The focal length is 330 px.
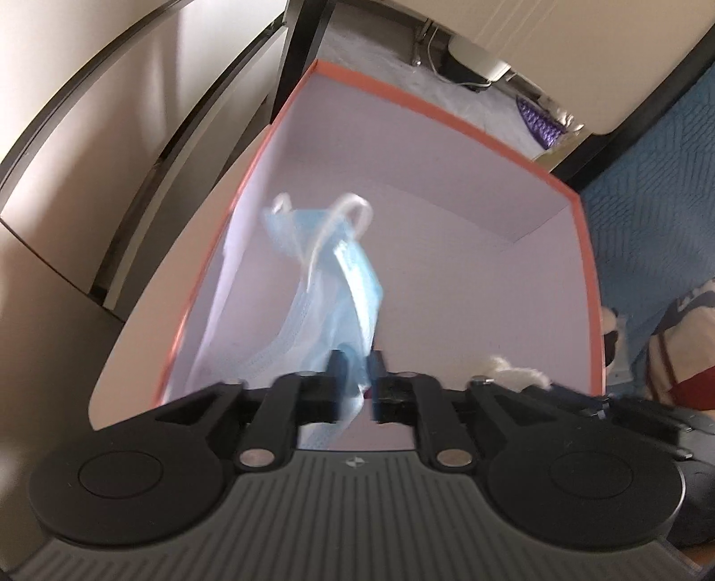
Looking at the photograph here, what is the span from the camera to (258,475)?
53mm

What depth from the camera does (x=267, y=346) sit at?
9.94 inches

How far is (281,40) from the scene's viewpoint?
0.65 m

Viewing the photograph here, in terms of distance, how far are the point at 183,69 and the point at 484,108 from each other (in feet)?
4.49

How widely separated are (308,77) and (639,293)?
21.66 inches

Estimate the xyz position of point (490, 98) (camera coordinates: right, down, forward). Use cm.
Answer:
(64.7, -88.4, 135.8)

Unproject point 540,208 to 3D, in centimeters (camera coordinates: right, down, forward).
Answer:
(20.5, -8.1, 33.0)

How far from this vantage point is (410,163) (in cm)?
32.0

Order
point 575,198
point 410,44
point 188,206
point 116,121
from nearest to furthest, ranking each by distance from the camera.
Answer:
point 116,121, point 575,198, point 188,206, point 410,44

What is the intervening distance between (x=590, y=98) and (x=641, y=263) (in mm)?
262

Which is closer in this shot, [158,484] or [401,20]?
[158,484]

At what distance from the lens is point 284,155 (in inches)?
12.36

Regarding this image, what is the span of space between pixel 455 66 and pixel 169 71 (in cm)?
133.4

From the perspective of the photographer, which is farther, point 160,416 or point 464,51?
point 464,51

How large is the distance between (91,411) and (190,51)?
0.41 metres

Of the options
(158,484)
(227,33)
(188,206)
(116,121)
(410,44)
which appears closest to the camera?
(158,484)

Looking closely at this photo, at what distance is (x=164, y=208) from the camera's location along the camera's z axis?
420 mm

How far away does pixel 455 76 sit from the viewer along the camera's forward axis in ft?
4.11

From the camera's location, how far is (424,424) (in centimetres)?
7.2

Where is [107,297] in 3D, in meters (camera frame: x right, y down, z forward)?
(-0.316, 0.022, 0.334)

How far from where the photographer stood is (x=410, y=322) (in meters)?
0.31

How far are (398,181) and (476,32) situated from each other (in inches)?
7.07

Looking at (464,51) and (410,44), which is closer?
(464,51)
